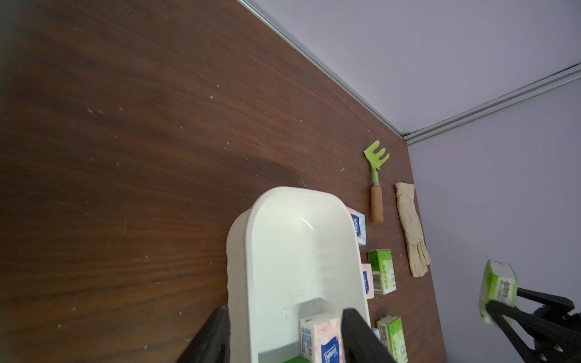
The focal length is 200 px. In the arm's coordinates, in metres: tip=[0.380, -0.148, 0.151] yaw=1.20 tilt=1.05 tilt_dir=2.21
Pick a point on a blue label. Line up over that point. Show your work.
Blue label: at (329, 349)
Where the gripper would land: (192, 292)
Offset right in the image ≈ 0.150 m
Offset up in the image ≈ -0.063 m
Image right, in the arm's axes = (cos(yaw), sin(yaw)) = (cos(1.20), sin(1.20)) = (0.362, 0.932)
Image up, in the arm's axes = (-sin(yaw), cos(yaw)) = (-0.932, 0.362)
Move = offset right × image right + offset up × image up = 0.150 × (0.362, 0.932) + (-0.063) × (-0.932, 0.362) = (0.113, 0.117) m
Target = tip + move = (0.380, -0.148) + (0.113, 0.117) = (0.493, -0.031) m
Distance to move = √(0.113² + 0.117²) = 0.163 m
Lined up already (within 0.02 m)? 0.163 ≥ 0.02, so no
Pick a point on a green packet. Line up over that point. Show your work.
Green packet: at (499, 286)
Where the gripper would land: (192, 292)
Offset right in the image ≈ 0.336 m
Offset up in the image ≈ -0.003 m
Image right, in the arm's axes = (cos(yaw), sin(yaw)) = (cos(1.20), sin(1.20)) = (0.362, 0.932)
Image up, in the arm's axes = (-sin(yaw), cos(yaw)) = (-0.932, 0.362)
Move = offset right × image right + offset up × image up = 0.336 × (0.362, 0.932) + (-0.003) × (-0.932, 0.362) = (0.124, 0.312) m
Target = tip + move = (0.380, -0.148) + (0.124, 0.312) = (0.504, 0.164) m
Distance to move = √(0.124² + 0.312²) = 0.336 m
Lined up already (within 0.02 m)? 0.336 ≥ 0.02, so no
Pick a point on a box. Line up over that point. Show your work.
Box: at (378, 256)
Where the gripper would land: (192, 292)
Offset right in the image ≈ 0.317 m
Offset up in the image ≈ 0.042 m
Image right, in the arm's axes = (cos(yaw), sin(yaw)) = (cos(1.20), sin(1.20)) = (0.362, 0.932)
Image up, in the arm's axes = (-sin(yaw), cos(yaw)) = (-0.932, 0.362)
Move = offset right × image right + offset up × image up = 0.317 × (0.362, 0.932) + 0.042 × (-0.932, 0.362) = (0.076, 0.311) m
Target = tip + move = (0.380, -0.148) + (0.076, 0.311) = (0.456, 0.163) m
Distance to move = √(0.076² + 0.311²) = 0.320 m
Lined up already (within 0.02 m)? 0.320 ≥ 0.02, so no
